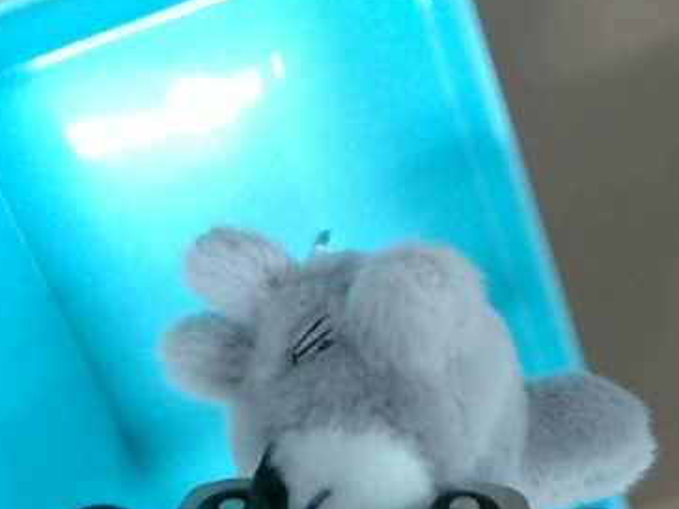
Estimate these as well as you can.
distance from camera to pixel <185, 508> (centimetres)?
13
what depth is pixel <374, 319> at
Answer in centimetres.
14
Tell me how far into the scene pixel <178, 159> sits, measured from the camera. Answer in centimetres.
35
Pixel <560, 317> closer than pixel <551, 99>? Write 1 for yes and 0 for no.
1
